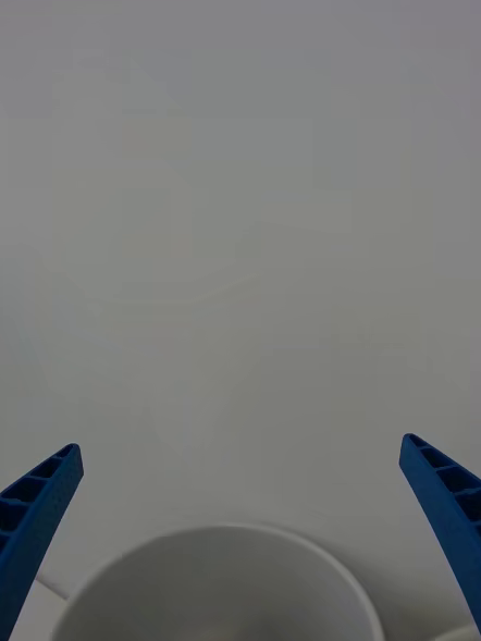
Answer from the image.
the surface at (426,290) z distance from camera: 10.2 inches
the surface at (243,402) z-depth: 13.8 inches
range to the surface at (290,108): 11.5 inches
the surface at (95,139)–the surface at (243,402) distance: 10.8 inches
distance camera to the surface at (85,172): 16.1 inches
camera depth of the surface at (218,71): 12.6 inches
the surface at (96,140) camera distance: 15.6 inches
